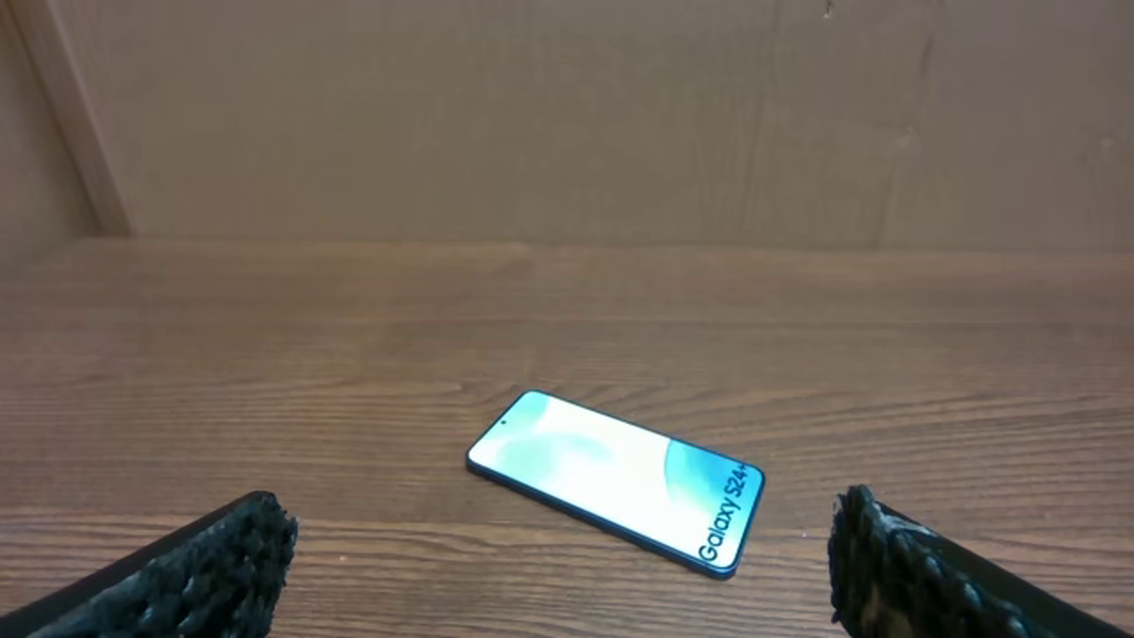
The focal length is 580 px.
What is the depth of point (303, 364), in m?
0.431
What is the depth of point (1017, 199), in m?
0.589
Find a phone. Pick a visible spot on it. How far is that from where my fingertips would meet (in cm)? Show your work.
Where the fingertips would meet: at (562, 524), depth: about 9.5 cm
Phone: at (663, 493), depth: about 30.8 cm
Ahead = object depth - fingertip depth = 30.8 - 9.5 = 21.3 cm
Right of the fingertips: about 5.2 cm
Down from the fingertips: about 5.9 cm
Distance = sqrt(ahead^2 + right^2 + down^2) = sqrt(21.3^2 + 5.2^2 + 5.9^2) = 22.7 cm
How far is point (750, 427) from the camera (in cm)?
36.7
